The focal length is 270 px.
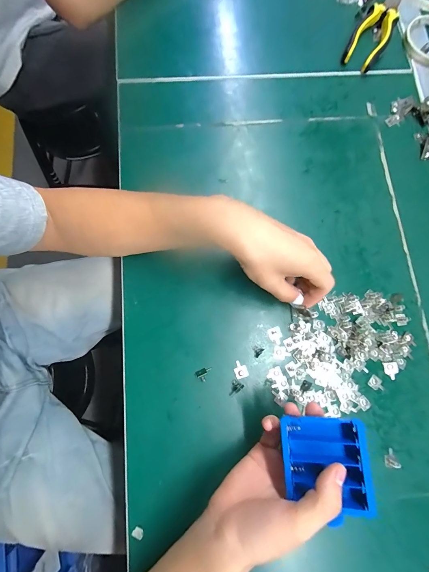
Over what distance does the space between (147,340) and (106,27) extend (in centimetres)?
62.8

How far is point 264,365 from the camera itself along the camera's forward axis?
1.048 ft

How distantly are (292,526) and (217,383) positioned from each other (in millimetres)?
143

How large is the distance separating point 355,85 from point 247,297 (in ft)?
1.22

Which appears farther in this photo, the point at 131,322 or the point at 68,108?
the point at 68,108

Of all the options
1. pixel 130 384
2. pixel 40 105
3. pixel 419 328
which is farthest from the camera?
pixel 40 105

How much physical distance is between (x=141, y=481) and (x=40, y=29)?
819mm

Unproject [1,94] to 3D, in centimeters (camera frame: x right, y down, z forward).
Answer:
(-47.2, -42.0, 59.8)

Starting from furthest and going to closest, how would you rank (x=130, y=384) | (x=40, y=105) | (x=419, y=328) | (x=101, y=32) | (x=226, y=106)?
1. (x=40, y=105)
2. (x=101, y=32)
3. (x=226, y=106)
4. (x=419, y=328)
5. (x=130, y=384)

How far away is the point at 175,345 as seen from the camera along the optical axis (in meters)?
0.32

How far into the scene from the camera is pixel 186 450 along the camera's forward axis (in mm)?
296

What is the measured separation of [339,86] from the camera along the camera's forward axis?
418 mm

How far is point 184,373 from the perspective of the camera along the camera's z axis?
12.40 inches

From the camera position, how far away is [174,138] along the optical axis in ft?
1.28

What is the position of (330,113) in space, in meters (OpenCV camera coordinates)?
(0.170, -0.252, 0.409)

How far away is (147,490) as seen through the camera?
28.2cm

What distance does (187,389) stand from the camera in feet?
1.02

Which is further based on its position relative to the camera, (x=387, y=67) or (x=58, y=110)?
(x=58, y=110)

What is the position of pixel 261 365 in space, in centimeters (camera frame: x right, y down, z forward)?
(5.6, 9.5, 31.9)

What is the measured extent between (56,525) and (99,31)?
2.837ft

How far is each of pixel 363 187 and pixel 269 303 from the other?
0.711 feet

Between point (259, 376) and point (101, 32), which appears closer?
point (259, 376)

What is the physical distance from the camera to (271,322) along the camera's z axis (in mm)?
329
